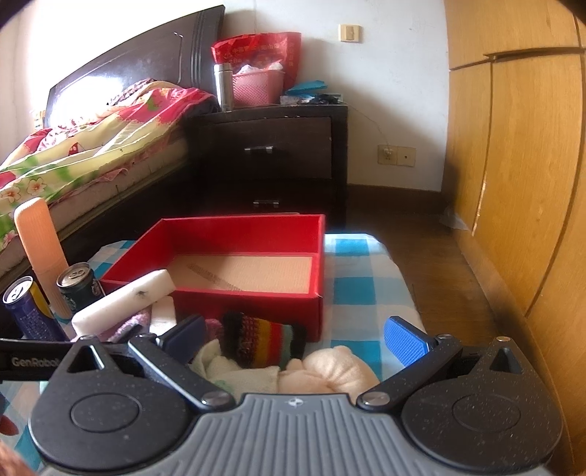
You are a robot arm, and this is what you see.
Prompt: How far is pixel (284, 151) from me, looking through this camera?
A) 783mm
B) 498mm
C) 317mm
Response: A)

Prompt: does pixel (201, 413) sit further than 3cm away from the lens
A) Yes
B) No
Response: A)

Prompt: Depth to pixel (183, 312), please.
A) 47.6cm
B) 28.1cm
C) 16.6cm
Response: B)

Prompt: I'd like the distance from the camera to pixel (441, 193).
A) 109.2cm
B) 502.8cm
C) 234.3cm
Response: A)

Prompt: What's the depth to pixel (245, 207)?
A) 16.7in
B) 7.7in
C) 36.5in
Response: C)

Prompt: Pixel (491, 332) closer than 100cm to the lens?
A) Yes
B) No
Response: A)

